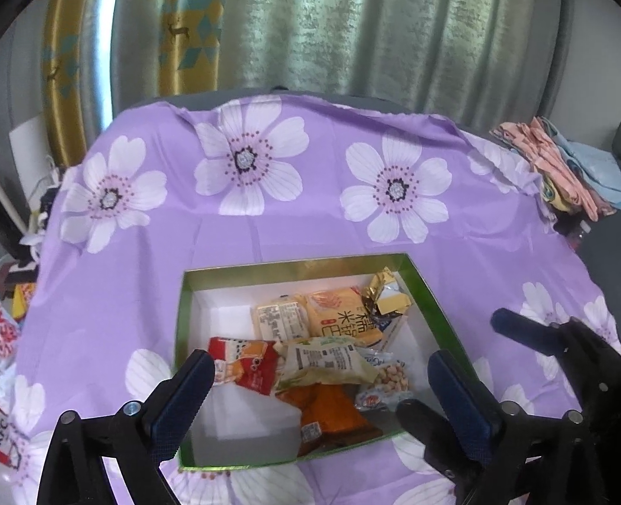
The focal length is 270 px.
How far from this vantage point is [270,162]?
1.519 ft

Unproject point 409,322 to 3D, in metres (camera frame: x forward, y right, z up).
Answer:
(0.317, 0.127, -0.088)

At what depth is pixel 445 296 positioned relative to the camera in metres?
0.357

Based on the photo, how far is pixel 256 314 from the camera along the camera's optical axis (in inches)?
11.71

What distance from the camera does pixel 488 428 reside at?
0.170 ft

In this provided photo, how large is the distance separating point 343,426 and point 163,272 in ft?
1.001

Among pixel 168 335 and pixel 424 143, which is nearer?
pixel 168 335

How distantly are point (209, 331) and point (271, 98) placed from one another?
15.57 inches

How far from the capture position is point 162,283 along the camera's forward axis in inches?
12.69

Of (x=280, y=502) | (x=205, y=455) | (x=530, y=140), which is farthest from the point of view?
(x=530, y=140)

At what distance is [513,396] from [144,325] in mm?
477

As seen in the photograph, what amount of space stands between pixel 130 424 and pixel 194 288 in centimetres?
24.0

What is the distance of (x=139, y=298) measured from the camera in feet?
0.954

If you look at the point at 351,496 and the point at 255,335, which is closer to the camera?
the point at 351,496

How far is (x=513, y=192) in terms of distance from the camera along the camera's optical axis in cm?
46.4

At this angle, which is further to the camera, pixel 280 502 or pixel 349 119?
pixel 349 119

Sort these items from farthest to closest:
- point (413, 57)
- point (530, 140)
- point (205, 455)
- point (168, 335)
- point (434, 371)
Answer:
point (413, 57), point (530, 140), point (168, 335), point (205, 455), point (434, 371)

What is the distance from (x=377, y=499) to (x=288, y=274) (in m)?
0.258

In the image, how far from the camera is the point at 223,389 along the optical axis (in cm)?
23.7

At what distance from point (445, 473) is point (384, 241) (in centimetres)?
40.5

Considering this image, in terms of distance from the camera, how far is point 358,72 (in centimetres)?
74.4

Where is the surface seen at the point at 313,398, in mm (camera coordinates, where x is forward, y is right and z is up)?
(198, 2, -120)

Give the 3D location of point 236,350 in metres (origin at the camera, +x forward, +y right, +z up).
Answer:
(0.251, -0.076, -0.098)
